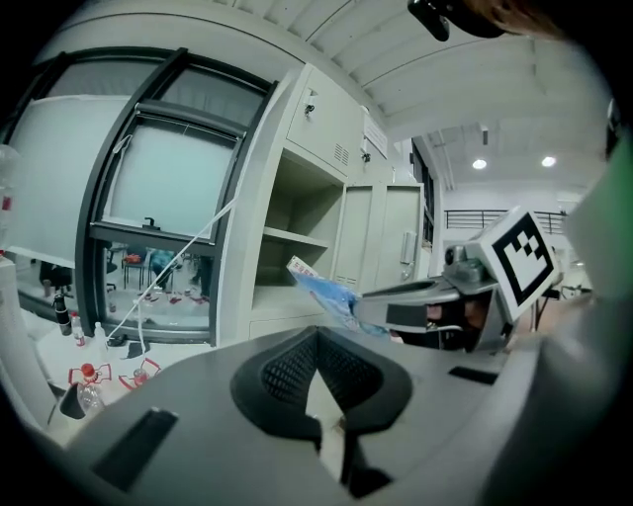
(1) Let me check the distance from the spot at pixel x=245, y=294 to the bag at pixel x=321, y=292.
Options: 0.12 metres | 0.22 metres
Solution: 0.22 metres
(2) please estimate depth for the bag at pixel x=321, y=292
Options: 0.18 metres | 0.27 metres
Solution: 0.18 metres
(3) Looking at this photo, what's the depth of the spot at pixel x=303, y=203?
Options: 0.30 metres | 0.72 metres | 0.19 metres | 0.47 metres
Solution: 0.72 metres
